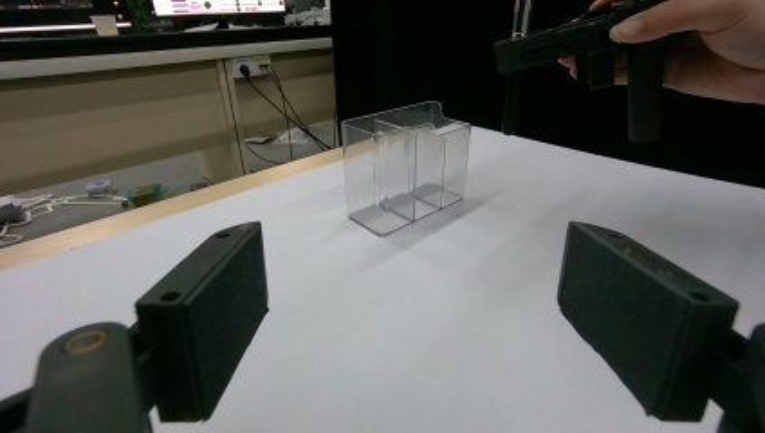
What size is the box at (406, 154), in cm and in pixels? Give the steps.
Physical size ≈ 12.0 cm
Opposite edges: (404, 106), (411, 222)
Apparent size = √((411 - 404)² + (222 - 106)²) = 116 px
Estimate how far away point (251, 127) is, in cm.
156.6
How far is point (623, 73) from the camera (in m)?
0.326
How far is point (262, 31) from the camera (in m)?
1.241
